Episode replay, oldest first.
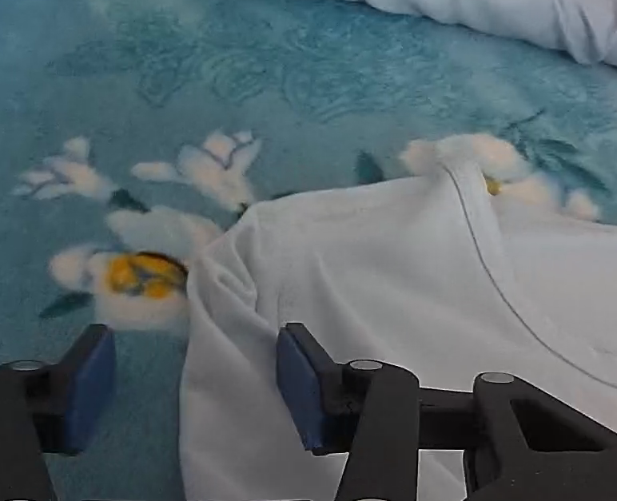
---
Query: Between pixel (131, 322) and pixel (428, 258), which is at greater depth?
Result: pixel (428, 258)
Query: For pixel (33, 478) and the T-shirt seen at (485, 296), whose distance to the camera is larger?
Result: the T-shirt seen at (485, 296)
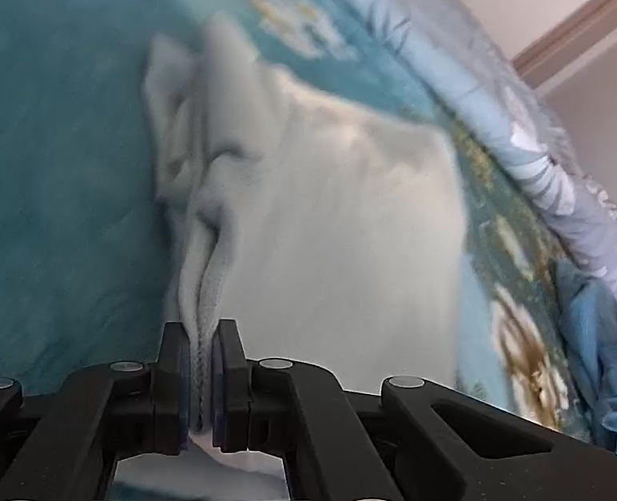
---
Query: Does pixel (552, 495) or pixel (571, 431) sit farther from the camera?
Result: pixel (571, 431)
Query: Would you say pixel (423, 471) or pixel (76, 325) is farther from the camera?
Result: pixel (76, 325)
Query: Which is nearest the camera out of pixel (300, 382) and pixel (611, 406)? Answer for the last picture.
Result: pixel (300, 382)
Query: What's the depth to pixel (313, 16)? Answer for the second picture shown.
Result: approx. 0.548 meters
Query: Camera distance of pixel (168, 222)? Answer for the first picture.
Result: approx. 0.196 meters
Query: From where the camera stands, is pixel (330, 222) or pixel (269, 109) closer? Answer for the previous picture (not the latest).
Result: pixel (330, 222)
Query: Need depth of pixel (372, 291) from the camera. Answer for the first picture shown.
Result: approx. 0.192 meters
